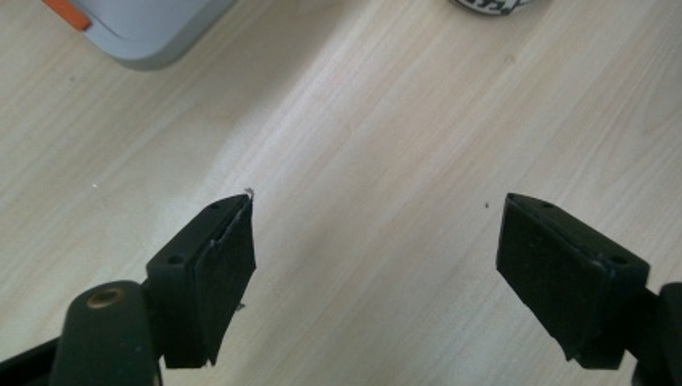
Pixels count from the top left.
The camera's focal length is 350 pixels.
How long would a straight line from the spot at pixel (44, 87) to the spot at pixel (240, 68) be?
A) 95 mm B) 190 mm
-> A) 95 mm
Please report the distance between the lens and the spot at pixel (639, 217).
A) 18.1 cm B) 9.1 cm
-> A) 18.1 cm
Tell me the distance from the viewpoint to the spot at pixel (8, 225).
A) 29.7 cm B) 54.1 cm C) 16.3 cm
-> C) 16.3 cm
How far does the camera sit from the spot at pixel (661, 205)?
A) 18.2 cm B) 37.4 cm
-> A) 18.2 cm
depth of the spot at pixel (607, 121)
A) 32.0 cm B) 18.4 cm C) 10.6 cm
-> B) 18.4 cm
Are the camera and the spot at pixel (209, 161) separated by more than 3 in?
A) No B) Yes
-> B) Yes
